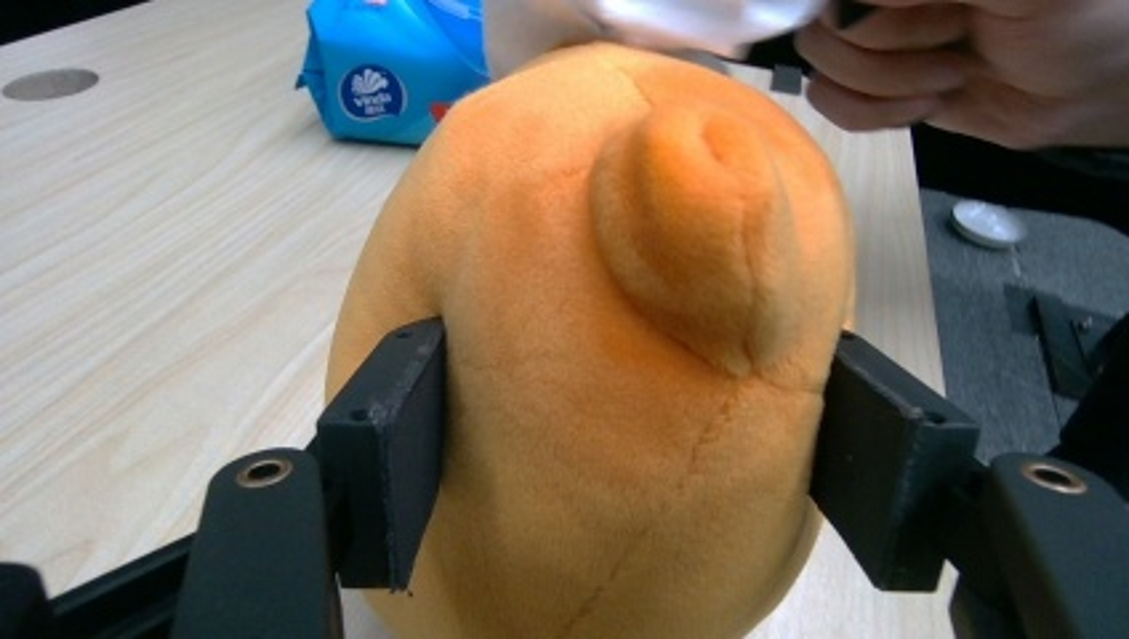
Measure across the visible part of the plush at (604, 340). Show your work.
True span ≈ 8.7 cm
Edges: (334, 340), (834, 340)
Apparent span = 834 - 334 = 500 px
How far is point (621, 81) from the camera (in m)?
0.086
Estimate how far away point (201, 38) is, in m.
0.425
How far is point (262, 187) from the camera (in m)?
0.288
